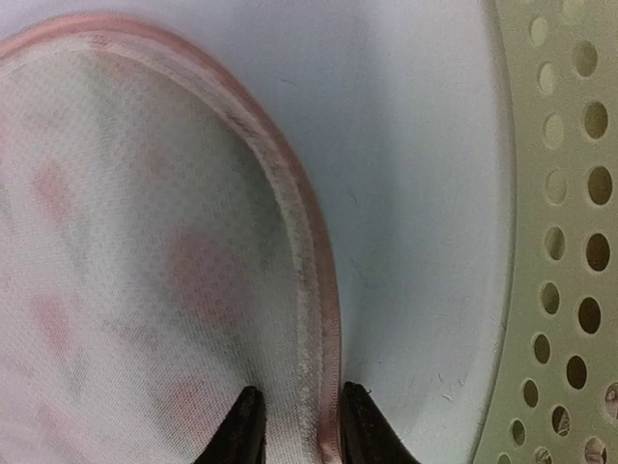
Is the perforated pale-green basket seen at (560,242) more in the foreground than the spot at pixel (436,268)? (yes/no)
Yes
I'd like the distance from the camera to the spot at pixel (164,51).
0.081 metres
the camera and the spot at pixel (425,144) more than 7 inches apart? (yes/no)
No
